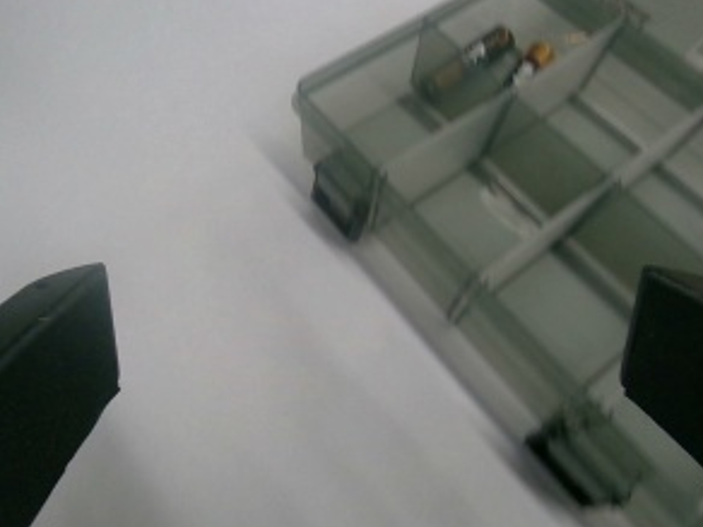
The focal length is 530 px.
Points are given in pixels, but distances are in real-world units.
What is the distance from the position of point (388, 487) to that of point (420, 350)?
4.9 centimetres

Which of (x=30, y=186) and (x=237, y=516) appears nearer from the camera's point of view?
(x=237, y=516)

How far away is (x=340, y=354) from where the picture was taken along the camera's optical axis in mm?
192

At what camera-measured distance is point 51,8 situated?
259 mm

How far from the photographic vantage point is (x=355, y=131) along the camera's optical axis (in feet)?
0.77

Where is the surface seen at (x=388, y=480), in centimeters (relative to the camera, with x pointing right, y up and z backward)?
(1.2, -7.2, -17.6)

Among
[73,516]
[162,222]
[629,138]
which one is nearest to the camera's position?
[73,516]

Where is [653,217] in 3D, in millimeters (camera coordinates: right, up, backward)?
(99, 15, -178)

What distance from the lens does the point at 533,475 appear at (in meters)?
0.18

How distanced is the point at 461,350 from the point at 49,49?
0.24 m

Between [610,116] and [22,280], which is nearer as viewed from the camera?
[22,280]

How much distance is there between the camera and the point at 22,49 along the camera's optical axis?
24.6 cm

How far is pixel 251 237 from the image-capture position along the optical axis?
8.28 inches

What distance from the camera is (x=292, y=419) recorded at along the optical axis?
0.18m

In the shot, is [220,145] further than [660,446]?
Yes

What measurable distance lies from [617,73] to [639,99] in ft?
0.06

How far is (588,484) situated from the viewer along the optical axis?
156mm

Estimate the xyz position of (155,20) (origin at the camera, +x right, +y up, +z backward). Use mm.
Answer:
(-100, 124, -259)

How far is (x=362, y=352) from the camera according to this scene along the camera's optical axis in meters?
0.19

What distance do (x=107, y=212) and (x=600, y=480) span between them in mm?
199

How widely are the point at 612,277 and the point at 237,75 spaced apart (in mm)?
186

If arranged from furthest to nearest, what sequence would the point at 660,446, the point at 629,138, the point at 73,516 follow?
1. the point at 629,138
2. the point at 660,446
3. the point at 73,516

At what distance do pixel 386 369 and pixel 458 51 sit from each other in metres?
0.13
